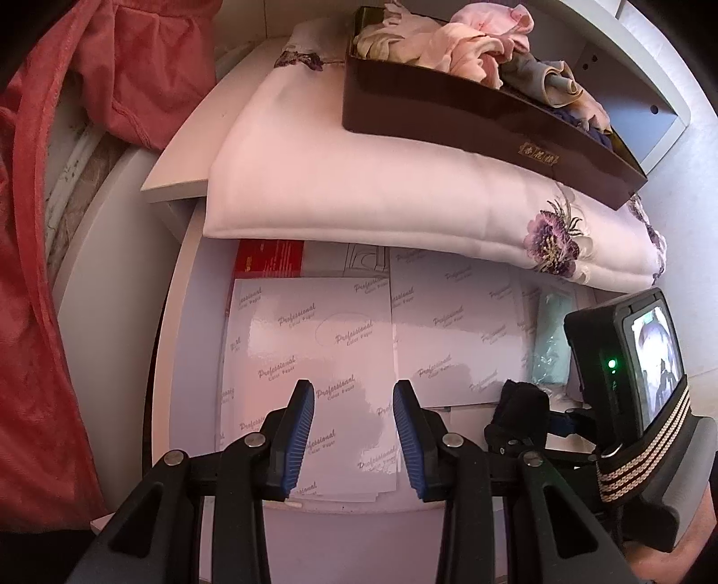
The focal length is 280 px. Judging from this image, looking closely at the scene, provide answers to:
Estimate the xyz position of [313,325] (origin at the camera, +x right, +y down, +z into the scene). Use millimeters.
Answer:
(-42, 19, 267)

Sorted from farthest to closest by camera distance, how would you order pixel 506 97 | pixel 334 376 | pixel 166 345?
pixel 334 376, pixel 166 345, pixel 506 97

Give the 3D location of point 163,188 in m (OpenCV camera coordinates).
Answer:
(-0.145, -0.089, 0.156)

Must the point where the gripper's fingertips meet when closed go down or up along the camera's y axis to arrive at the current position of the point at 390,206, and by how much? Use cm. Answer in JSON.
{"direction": "up", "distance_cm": 9.7}

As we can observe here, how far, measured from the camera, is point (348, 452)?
230 millimetres

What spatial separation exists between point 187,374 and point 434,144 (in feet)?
0.852

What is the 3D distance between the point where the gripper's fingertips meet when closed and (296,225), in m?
0.098

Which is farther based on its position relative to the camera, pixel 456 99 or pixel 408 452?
pixel 456 99

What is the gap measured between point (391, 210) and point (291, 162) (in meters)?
0.072

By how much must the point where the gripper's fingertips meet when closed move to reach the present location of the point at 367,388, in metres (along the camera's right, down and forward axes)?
(0.011, 0.043, 0.121)

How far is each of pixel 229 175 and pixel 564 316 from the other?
36.6cm

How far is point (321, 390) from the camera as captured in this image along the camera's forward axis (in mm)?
247

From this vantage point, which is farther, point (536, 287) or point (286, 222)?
point (536, 287)

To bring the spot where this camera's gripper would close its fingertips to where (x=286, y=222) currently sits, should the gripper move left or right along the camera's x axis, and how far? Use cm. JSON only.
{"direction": "left", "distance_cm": 4.3}

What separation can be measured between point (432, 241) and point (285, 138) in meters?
0.125

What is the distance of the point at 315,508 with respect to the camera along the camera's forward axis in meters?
0.212

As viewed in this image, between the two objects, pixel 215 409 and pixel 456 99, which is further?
pixel 215 409

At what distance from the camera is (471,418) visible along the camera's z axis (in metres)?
0.250

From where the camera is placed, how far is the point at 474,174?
170mm

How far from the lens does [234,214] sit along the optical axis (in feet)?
0.505

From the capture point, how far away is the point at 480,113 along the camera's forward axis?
0.141 m

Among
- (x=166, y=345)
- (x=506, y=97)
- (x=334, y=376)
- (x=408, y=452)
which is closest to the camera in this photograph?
(x=408, y=452)

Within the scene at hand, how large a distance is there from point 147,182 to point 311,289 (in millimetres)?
192

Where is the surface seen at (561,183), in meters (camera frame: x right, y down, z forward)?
(0.195, -0.117, 0.186)

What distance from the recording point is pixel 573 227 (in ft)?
0.582

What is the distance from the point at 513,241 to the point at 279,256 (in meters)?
0.230

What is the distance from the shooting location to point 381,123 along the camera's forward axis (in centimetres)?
16.0
